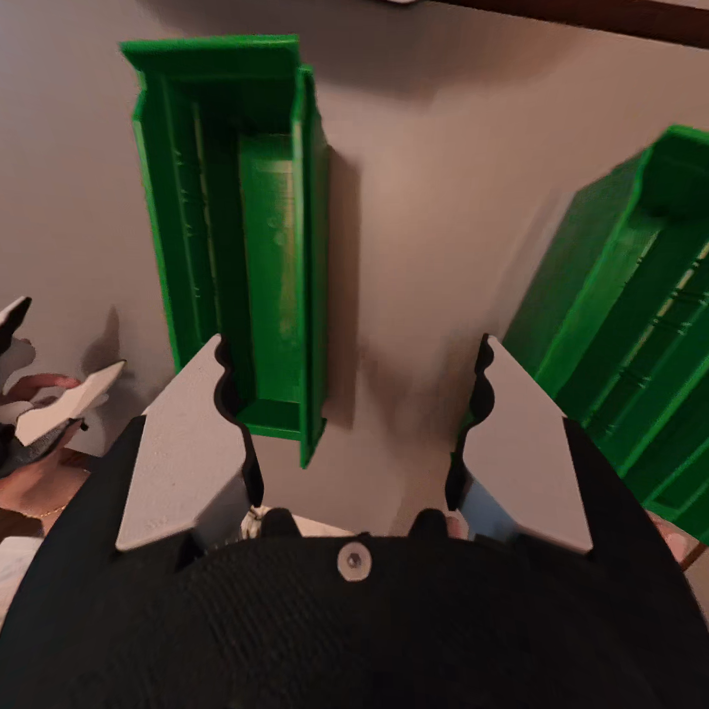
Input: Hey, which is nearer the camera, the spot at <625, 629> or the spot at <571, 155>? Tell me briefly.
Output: It's the spot at <625, 629>.
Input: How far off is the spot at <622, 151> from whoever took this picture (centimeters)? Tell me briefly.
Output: 25.2cm from the camera.
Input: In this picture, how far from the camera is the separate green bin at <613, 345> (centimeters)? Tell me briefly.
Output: It's roughly 27.3cm from the lens.
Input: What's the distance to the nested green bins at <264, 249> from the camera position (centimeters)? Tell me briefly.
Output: Roughly 29.6cm.
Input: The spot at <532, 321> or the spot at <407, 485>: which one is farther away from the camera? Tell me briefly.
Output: That's the spot at <407, 485>.
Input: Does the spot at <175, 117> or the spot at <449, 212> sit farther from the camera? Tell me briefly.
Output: The spot at <449, 212> is further.
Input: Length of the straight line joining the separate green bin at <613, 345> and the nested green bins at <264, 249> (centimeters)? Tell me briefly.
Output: Approximately 34.2cm.
